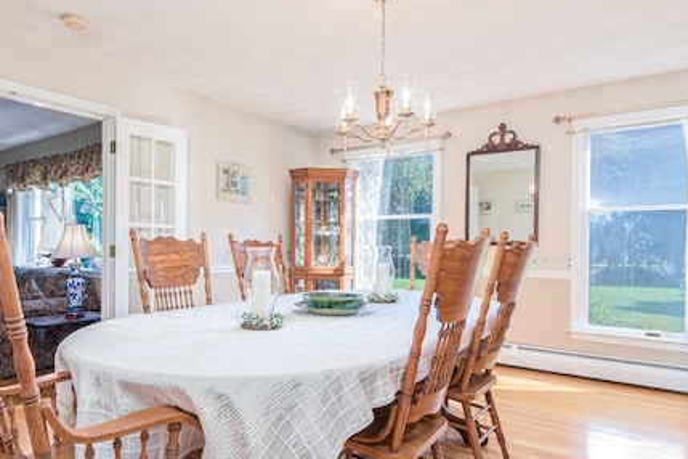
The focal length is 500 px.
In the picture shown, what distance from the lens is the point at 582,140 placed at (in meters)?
4.33

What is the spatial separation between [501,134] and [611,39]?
1.35 m

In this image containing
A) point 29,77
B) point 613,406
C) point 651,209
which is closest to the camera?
point 29,77

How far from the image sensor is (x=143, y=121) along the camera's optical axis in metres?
3.68

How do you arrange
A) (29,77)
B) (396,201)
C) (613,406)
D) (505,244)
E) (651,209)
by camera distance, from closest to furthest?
(505,244), (29,77), (613,406), (651,209), (396,201)

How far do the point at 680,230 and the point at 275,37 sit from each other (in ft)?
10.9

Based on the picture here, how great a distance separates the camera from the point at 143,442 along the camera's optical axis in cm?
109

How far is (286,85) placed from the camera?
13.1 ft

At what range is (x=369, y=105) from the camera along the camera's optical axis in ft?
15.1

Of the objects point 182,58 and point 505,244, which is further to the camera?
point 182,58

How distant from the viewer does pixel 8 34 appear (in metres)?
2.79

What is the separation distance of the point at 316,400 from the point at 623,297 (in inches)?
147

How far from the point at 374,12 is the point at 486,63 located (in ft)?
3.91

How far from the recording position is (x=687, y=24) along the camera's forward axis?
3176 millimetres

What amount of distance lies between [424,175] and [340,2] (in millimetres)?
2680

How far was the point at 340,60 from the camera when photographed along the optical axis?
11.4 feet

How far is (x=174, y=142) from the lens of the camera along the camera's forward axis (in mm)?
3820

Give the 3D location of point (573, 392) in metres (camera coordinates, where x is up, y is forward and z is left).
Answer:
(-1.20, 3.81, -1.65)

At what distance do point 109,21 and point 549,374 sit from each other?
13.7ft

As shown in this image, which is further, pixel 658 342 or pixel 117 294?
pixel 658 342

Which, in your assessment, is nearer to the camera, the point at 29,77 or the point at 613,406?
the point at 29,77

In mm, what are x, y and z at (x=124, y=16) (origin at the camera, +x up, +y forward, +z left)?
(1191, 2690, 1238)

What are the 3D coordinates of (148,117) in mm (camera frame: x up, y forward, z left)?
(870, 3740, 1537)
